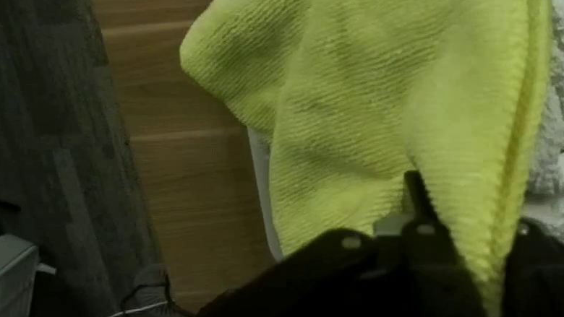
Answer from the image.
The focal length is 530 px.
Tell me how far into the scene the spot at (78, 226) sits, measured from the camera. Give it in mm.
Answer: approximately 1882 mm
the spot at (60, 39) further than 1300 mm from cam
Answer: yes
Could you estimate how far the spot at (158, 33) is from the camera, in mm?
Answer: approximately 769 mm
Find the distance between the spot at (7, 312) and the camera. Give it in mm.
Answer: approximately 1886 mm
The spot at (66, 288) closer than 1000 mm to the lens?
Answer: no
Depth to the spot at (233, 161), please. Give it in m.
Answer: approximately 0.820 m
